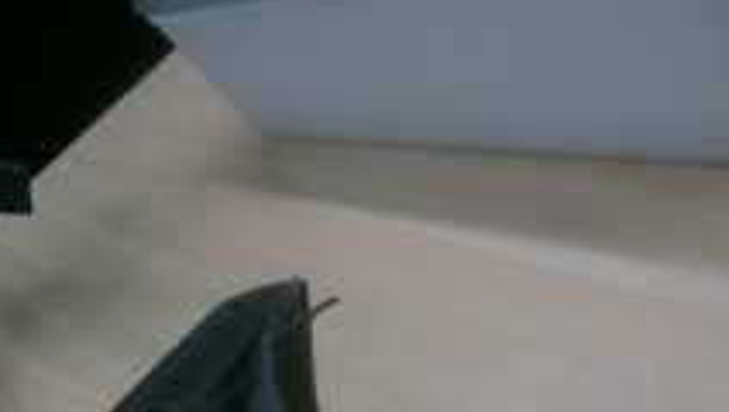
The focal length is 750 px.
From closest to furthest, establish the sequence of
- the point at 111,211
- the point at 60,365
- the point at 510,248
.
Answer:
the point at 510,248, the point at 60,365, the point at 111,211

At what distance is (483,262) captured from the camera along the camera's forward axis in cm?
24.4

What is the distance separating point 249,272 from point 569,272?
0.15 meters

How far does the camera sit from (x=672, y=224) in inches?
8.20

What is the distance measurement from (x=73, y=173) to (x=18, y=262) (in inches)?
3.06

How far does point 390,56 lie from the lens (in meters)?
0.27

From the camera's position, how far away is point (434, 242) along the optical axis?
0.871 ft

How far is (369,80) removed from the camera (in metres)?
0.29

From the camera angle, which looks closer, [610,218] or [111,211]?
[610,218]

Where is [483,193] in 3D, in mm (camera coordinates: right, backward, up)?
(43, -269, 4)

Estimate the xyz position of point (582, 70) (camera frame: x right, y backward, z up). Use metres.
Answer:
(0.064, -0.216, 0.040)

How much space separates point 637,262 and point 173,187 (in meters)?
0.28

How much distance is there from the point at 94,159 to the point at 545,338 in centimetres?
38.6

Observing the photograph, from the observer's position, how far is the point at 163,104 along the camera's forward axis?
52.1cm

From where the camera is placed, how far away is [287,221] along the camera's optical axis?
0.33m

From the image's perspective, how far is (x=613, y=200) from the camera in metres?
0.23

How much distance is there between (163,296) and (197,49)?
0.11 m

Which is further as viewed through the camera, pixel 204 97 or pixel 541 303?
pixel 204 97

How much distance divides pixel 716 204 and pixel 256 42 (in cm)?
19.2

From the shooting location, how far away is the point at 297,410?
3.62 inches

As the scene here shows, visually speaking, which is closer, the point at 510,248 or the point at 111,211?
the point at 510,248

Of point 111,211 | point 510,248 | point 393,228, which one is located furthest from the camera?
point 111,211

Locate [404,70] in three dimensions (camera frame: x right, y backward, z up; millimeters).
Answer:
(15, -272, 48)
